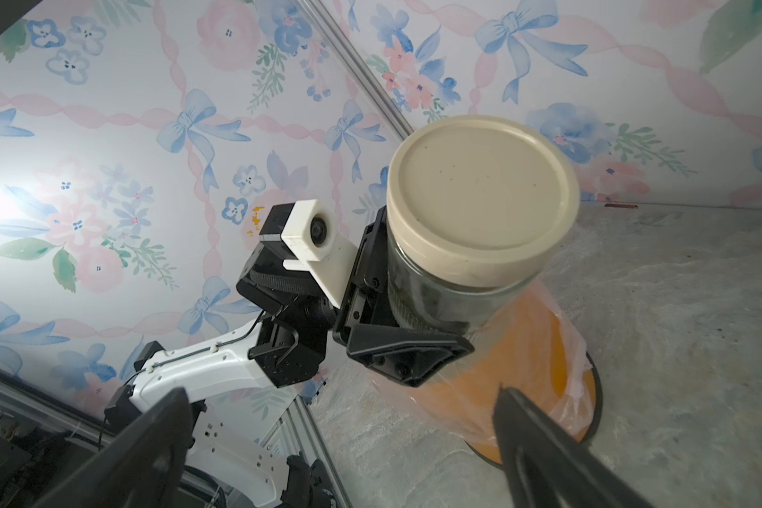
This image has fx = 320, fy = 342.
fingertip plane to the beige lid at <484, 195>: 6.6 cm
tool-frame planar fingertip move to the beige lid at <484, 195>: Right by 5.7 cm / up by 3.7 cm
